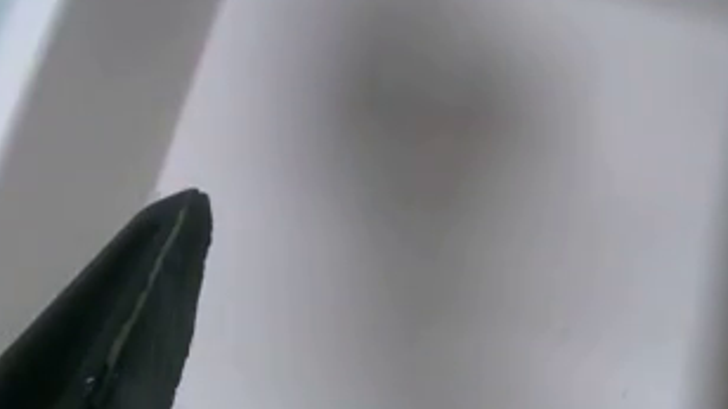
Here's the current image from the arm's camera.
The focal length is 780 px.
Find the distance between the point at 218,334 and the camera.
(a) 15.6 inches (b) 24.9 inches
a
Guess how far the point at 355,247 is from the lens.
(a) 23.6 inches (b) 15.5 inches (c) 36.0 inches
b
Straight-line distance, the point at 261,360 to the point at 381,362?
(a) 2.4 inches (b) 1.5 inches (c) 0.9 inches (d) 0.6 inches
a
